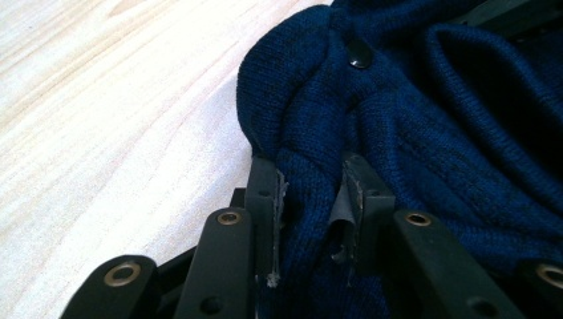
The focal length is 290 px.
The camera sees the point at x=421, y=124 at a depth of 9 cm.
In this image, the depth of the point at x=9, y=116 is roughly 12 cm.
In this image, the point at x=412, y=130 is behind the point at x=404, y=243 by roughly 3 cm.
The camera is separated from the point at x=28, y=271 by 11 cm.
In this image, the depth of the point at x=307, y=297 is roughly 8 cm.
